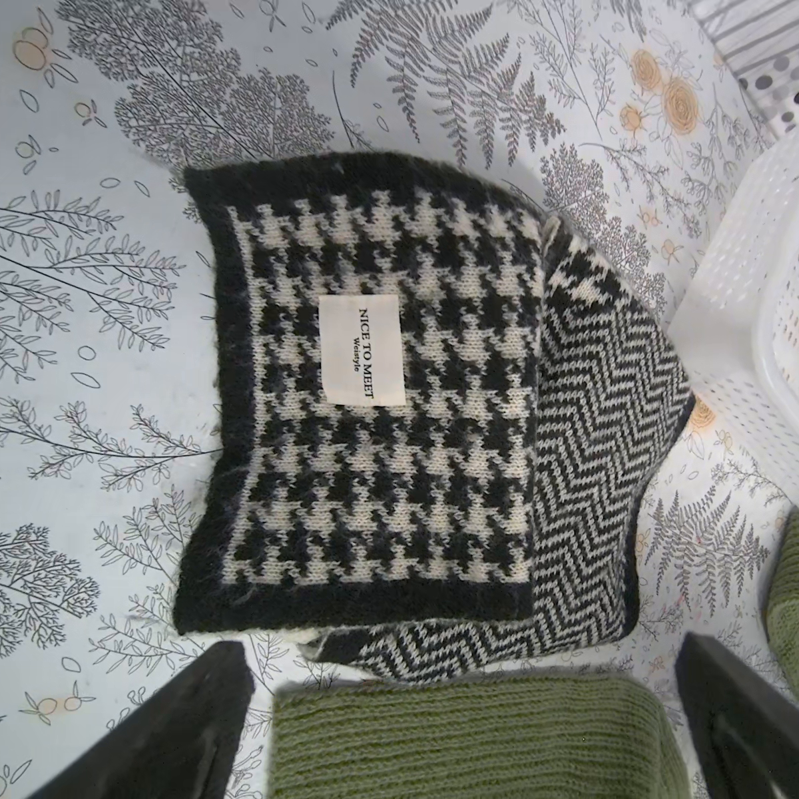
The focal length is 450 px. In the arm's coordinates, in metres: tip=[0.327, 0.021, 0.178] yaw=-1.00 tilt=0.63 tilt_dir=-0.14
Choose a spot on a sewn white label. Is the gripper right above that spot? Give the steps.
Sewn white label: pixel (363, 348)
Where the gripper would land: (341, 518)
Gap right in the image ≈ 0.011 m
Gap up in the image ≈ 0.073 m
Image right, in the arm's axes = (cos(yaw), sin(yaw)) = (cos(-1.00), sin(-1.00)) = (0.540, -0.841)
Image up, in the arm's axes = (-sin(yaw), cos(yaw)) = (0.841, 0.540)
Move = gap right × image right + gap up × image up = 0.011 × (0.540, -0.841) + 0.073 × (0.841, 0.540) = (0.067, 0.030) m
Goal = tip + move = (0.327, 0.021) + (0.067, 0.030) = (0.394, 0.051) m
Length of the move = √(0.067² + 0.030²) = 0.073 m
Lined up (within 0.02 m)? 0.073 ≥ 0.02, so no
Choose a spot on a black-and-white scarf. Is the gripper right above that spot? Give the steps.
Black-and-white scarf: pixel (398, 485)
Where the gripper would land: (341, 518)
Gap right in the image ≈ 0.026 m
Gap up in the image ≈ 0.013 m
Image right, in the arm's axes = (cos(yaw), sin(yaw)) = (cos(-1.00), sin(-1.00)) = (0.540, -0.841)
Image up, in the arm's axes = (-sin(yaw), cos(yaw)) = (0.841, 0.540)
Move = gap right × image right + gap up × image up = 0.026 × (0.540, -0.841) + 0.013 × (0.841, 0.540) = (0.025, -0.015) m
Goal = tip + move = (0.327, 0.021) + (0.025, -0.015) = (0.352, 0.006) m
Length of the move = √(0.025² + (-0.015)²) = 0.029 m
Lined up (within 0.02 m)? 0.029 ≥ 0.02, so no
